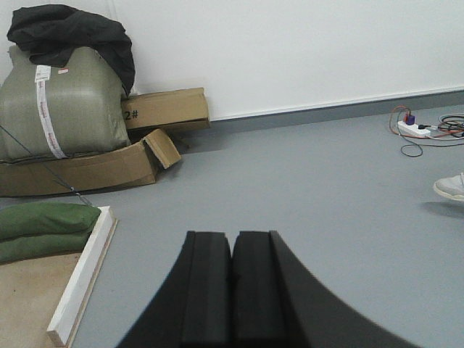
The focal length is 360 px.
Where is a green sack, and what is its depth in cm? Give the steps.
Position in the image: (36, 230)
Opposite edges: (45, 203), (53, 254)
Apparent size = √((53 - 45)² + (254 - 203)²) = 52 px
Physical size ≈ 21.2 cm
Distance from the camera = focal length × physical size / apparent size = 360 × 21.2 / 52 = 146.8 cm
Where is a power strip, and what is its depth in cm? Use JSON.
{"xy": [413, 130], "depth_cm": 211.6}
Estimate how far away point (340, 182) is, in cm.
176.5
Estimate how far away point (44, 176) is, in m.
1.872
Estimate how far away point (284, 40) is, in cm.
215.6
